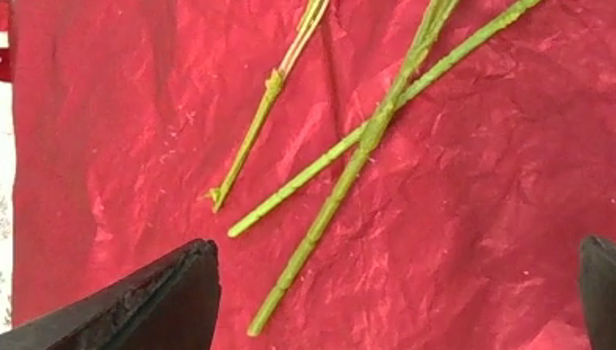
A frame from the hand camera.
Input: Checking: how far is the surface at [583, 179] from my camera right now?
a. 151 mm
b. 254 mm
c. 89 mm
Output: b. 254 mm
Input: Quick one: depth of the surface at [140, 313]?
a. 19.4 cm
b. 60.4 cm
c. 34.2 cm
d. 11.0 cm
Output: d. 11.0 cm
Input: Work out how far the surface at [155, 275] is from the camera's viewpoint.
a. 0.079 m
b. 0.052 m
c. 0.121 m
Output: c. 0.121 m
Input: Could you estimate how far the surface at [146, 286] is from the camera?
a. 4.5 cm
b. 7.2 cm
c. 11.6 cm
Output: c. 11.6 cm
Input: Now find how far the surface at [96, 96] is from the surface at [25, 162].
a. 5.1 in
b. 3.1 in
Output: b. 3.1 in
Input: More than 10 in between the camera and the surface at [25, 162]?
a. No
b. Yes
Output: b. Yes
